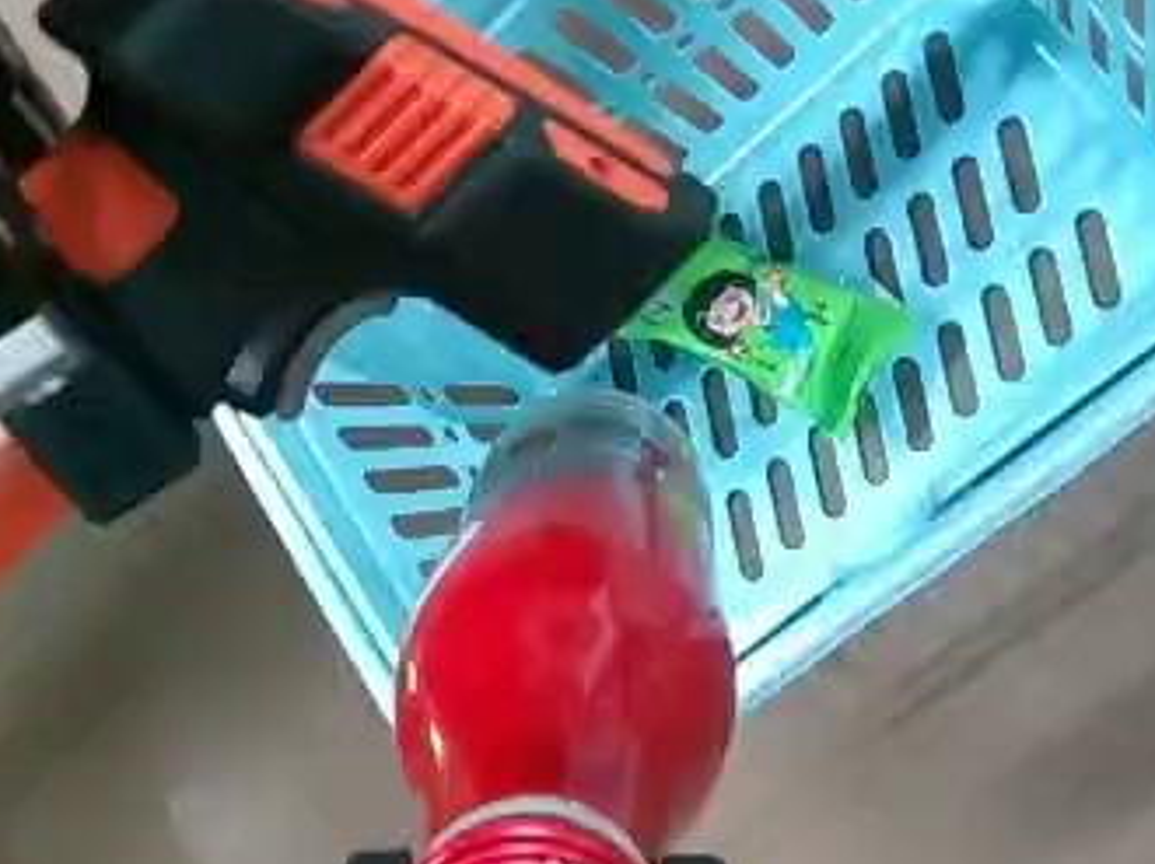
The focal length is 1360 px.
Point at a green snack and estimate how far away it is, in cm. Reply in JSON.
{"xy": [796, 334], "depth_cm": 51.2}
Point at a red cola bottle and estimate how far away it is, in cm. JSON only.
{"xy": [568, 666], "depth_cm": 17.2}
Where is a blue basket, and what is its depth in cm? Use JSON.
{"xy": [981, 68], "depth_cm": 52.1}
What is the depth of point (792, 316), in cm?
51.4
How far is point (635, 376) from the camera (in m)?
0.583
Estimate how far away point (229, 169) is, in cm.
20.5
